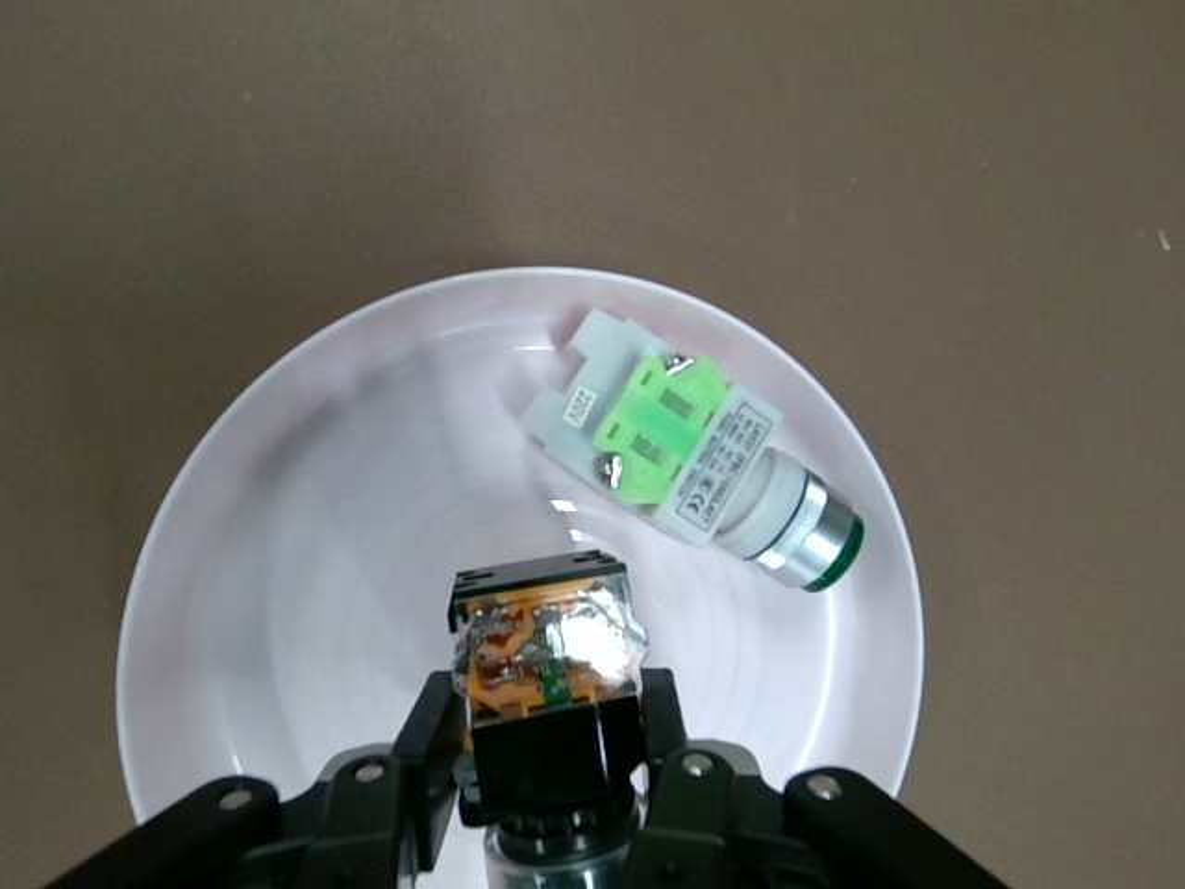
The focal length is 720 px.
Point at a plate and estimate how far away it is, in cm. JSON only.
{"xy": [373, 471], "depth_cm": 16.6}
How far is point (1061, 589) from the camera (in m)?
0.206
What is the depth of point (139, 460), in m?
0.161
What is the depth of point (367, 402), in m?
0.163
